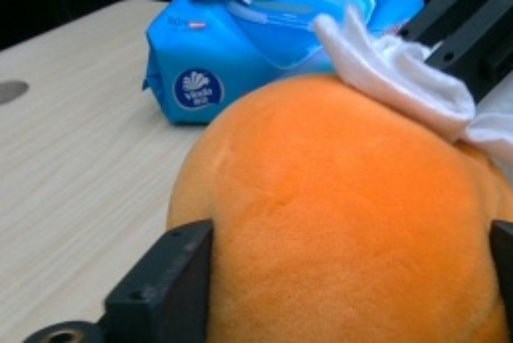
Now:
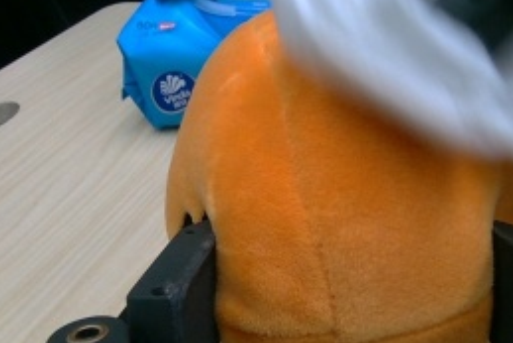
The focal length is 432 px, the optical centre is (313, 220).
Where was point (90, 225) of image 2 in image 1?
[99, 209]
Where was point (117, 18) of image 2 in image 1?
[134, 14]
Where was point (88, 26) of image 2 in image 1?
[103, 18]
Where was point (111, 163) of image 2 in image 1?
[124, 151]
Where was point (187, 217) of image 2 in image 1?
on the gripper
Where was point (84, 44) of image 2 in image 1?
[98, 34]
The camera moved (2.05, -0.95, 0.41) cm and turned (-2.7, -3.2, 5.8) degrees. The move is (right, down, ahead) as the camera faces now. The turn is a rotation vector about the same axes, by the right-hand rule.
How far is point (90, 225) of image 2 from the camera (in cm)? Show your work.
In image 1: (99, 209)
Lens distortion: small
With the camera's turn undone = (99, 209) rotated by (2.7, 3.2, -5.8) degrees = (127, 209)
Shift in x = 127 - 90 = 37 px
Pixels from centre = 127 - 313 = -186 px
Depth = (focal length * move right - pixels from centre * move ahead) / shift = (432 * 2.05 - (-186) * 0.41) / 37 = (885.6 - (-76.26)) / 37 = 961.86 / 37 = 26.0 cm
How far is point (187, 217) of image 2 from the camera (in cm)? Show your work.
In image 1: it moves with the camera, so can't triangulate
Depth by eye ~ 10.4 cm
